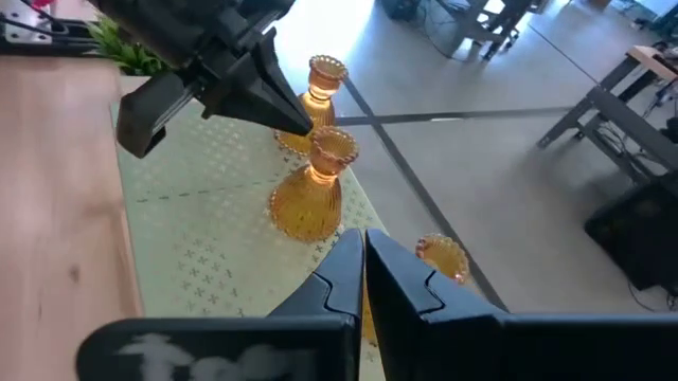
Checking: how far is the amber holder at (443,259) from my camera right now (cm)?
23 cm.
From the camera, how far is point (560,168) (cm)?
254 cm.
Estimate the distance between the camera and point (496,321). Give it in cm.
4 cm.
